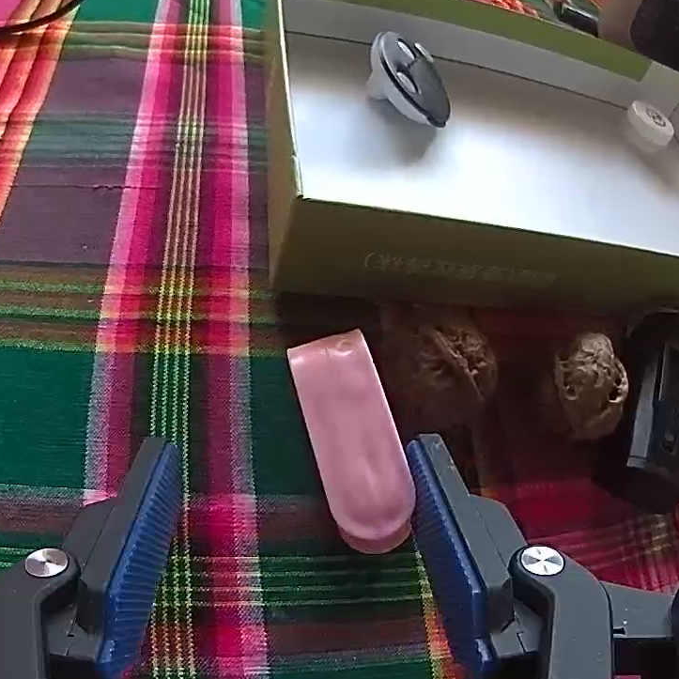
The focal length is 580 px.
Width-wise, the pink clip at (349, 424) comes in at 2 centimetres.
Checking the box at (532, 200) against the pink clip at (349, 424), the farther from the camera turns out to be the box.
